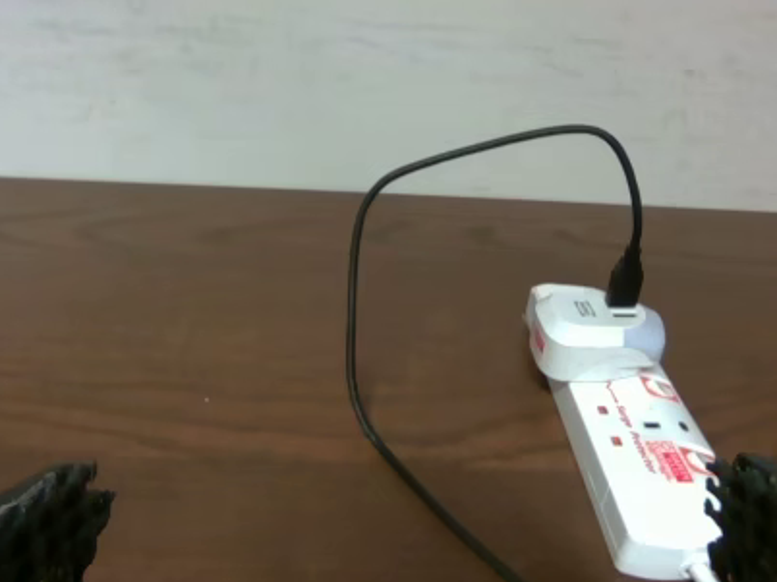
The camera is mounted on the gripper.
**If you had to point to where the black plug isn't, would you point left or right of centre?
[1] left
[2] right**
[1] left

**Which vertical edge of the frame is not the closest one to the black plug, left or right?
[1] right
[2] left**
[2] left

